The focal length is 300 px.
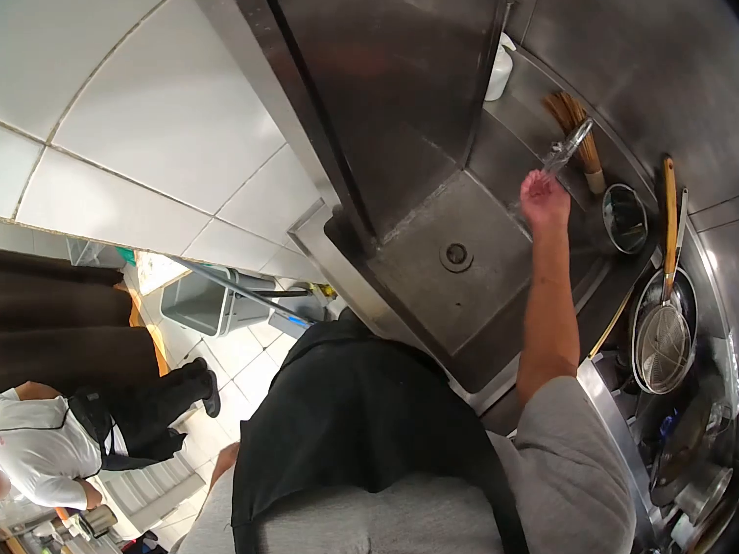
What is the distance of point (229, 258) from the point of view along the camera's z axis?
0.64 metres

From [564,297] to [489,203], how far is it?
2.031ft

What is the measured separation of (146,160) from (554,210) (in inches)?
26.43

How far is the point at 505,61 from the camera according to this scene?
0.49 metres

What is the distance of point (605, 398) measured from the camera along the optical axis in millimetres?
487

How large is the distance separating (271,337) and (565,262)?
135.9 cm

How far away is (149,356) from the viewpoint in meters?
1.37

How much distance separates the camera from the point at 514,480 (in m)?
0.18

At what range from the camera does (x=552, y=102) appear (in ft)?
1.56

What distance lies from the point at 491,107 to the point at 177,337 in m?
1.85

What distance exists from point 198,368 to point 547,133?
72.23 inches

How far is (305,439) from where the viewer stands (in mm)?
221

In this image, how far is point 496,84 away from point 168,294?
1342 millimetres

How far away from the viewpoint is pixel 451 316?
95.8cm

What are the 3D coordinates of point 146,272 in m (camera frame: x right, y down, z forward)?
(-0.539, -0.008, 0.582)

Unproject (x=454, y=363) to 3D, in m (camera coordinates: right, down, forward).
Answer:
(0.289, 0.292, 0.965)

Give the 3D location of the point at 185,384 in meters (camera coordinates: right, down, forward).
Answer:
(-0.962, 0.586, 1.306)

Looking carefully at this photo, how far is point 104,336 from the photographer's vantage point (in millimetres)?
1215
